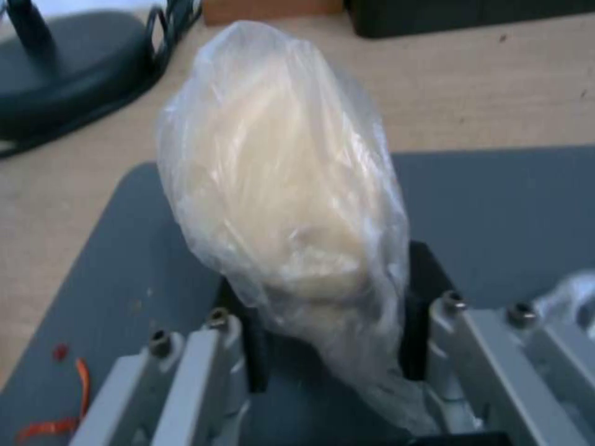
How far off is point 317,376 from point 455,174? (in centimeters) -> Approx. 11.4 centimeters
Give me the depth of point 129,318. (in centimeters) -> Approx. 13.3 centimeters
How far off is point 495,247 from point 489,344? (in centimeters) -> Approx. 8.6 centimeters
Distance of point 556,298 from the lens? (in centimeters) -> Approx. 11.6 centimeters
